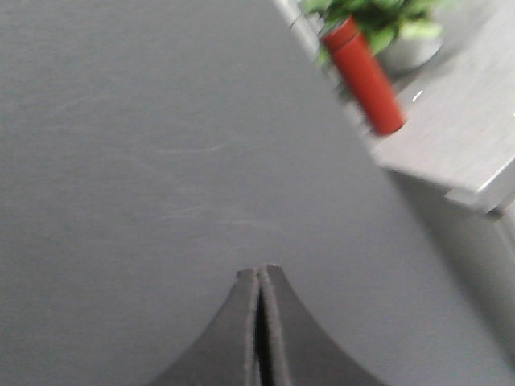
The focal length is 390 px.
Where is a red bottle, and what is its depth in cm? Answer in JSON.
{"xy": [365, 77], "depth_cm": 67.7}
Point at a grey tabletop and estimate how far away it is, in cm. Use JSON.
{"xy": [459, 137], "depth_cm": 60.4}
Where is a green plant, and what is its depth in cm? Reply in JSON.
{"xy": [379, 15], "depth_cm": 76.9}
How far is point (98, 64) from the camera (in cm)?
19.6
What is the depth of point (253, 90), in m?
0.266
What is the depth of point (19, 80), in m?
0.169
